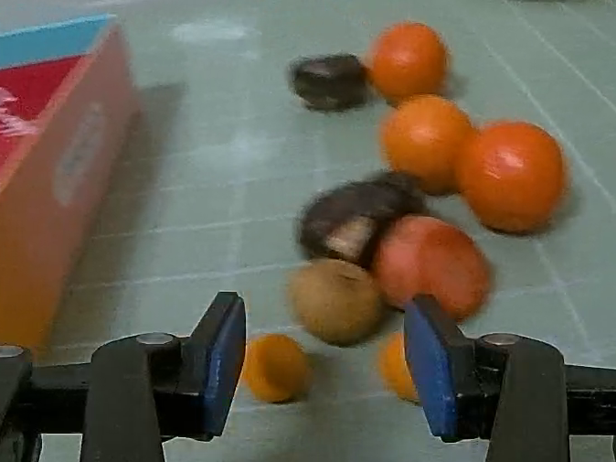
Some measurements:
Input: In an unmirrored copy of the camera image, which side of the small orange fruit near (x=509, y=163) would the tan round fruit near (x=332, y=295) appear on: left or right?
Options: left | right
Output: left
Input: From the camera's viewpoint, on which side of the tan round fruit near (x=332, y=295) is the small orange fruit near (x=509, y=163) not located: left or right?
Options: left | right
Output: left
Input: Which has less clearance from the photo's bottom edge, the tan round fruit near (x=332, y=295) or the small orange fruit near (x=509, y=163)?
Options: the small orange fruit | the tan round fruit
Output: the tan round fruit
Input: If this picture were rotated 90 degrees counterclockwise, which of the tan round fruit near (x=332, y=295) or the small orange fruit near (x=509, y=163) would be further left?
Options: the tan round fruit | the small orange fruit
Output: the small orange fruit
